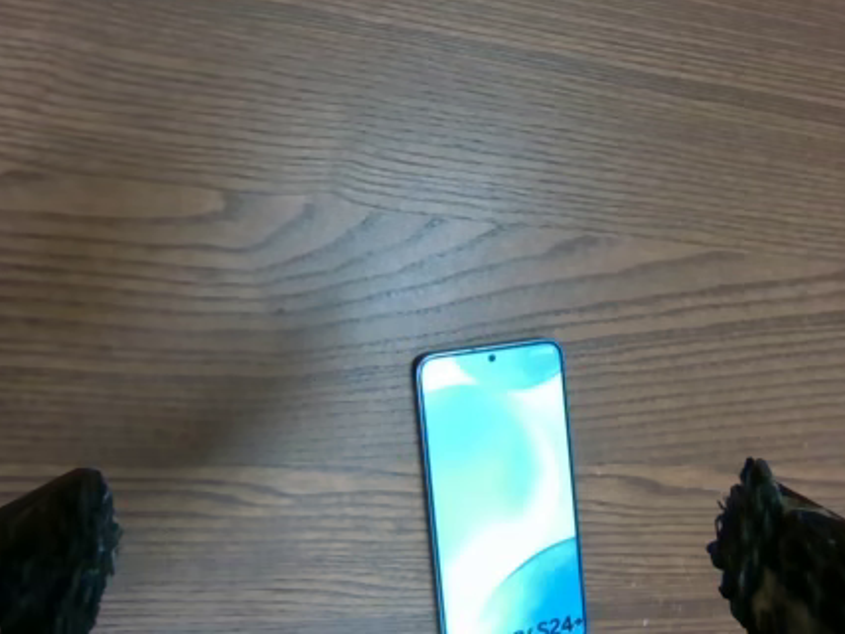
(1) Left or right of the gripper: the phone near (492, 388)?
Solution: Right
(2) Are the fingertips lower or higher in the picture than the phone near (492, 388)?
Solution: Lower
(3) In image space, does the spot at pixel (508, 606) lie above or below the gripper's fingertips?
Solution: Below
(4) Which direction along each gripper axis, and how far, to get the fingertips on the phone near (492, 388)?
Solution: 3.1 cm right, then 11.1 cm down, then 18.4 cm forward
